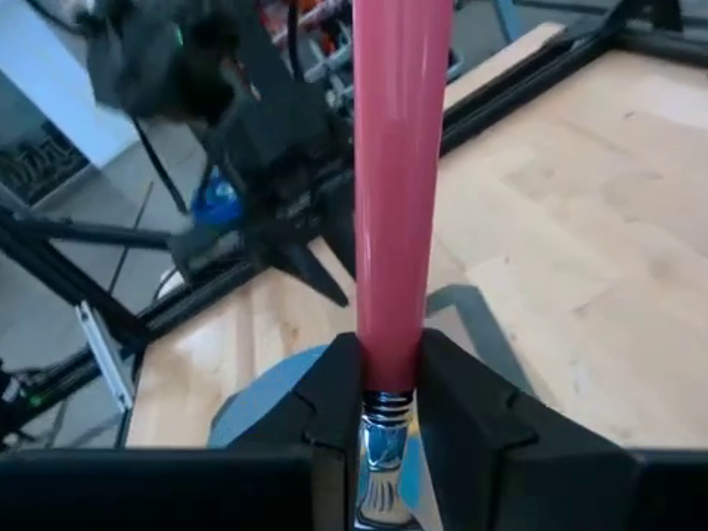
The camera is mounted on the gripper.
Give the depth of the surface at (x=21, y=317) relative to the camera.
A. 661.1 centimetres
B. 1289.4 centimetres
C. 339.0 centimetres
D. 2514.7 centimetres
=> C
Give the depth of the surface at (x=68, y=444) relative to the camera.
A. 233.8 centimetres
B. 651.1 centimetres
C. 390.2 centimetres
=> A
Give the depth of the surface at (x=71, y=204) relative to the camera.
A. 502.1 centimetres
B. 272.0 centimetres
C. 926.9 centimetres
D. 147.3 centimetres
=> A
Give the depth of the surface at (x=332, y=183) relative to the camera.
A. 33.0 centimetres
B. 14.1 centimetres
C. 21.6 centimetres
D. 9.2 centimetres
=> A
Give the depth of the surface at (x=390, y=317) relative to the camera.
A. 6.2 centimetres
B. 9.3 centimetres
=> B
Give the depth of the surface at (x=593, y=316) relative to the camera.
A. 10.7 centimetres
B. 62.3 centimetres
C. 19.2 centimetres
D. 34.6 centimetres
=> D
